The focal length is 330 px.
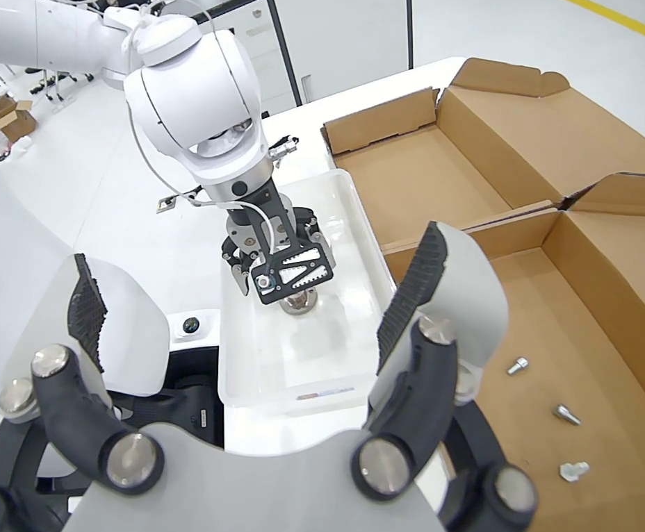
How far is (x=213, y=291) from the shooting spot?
1444 mm

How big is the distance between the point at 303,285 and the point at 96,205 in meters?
2.46

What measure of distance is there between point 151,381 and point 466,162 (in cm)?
60.3

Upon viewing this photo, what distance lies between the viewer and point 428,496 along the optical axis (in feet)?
1.09

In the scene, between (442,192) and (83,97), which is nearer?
(442,192)

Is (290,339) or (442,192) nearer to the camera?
(290,339)

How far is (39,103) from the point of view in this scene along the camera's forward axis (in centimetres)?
380.3

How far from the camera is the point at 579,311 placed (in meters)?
0.41

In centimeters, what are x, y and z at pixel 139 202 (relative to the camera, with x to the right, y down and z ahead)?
(-120.2, -40.6, 198.5)

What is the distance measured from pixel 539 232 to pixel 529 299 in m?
0.09

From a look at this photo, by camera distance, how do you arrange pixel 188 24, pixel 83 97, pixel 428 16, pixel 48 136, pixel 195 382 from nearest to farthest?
pixel 188 24 → pixel 195 382 → pixel 428 16 → pixel 48 136 → pixel 83 97

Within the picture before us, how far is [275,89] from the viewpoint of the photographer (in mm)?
986

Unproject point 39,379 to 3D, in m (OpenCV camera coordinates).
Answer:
(-0.061, 0.025, 0.064)

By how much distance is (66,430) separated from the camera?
0.06m

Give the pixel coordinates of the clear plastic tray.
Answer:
(288,392)

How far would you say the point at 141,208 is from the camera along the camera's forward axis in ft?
6.37

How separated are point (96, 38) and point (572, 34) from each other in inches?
105.07

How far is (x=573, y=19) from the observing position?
209.0 centimetres
